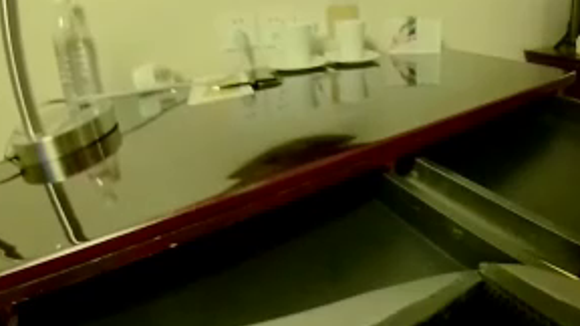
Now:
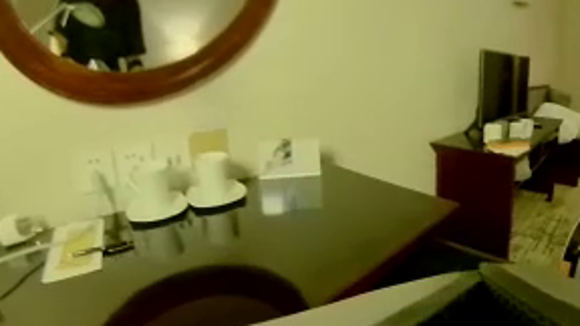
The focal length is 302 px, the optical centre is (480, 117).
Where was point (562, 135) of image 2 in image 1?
out of view
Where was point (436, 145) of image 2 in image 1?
[529, 53]
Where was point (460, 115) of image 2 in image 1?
[551, 30]
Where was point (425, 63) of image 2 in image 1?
out of view
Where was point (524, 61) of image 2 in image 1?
out of view
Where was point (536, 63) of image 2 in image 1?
out of view
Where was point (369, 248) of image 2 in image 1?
[507, 86]
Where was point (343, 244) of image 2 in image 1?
[482, 83]
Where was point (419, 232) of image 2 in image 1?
[546, 82]
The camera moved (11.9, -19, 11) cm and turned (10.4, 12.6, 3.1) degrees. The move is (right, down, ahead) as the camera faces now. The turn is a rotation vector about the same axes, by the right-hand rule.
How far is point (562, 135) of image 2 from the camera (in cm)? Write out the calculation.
Match in image 1: out of view, so can't triangulate
Depth: about 258.3 cm
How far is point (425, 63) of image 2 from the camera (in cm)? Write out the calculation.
Match in image 1: out of view, so can't triangulate
Depth: about 144.3 cm
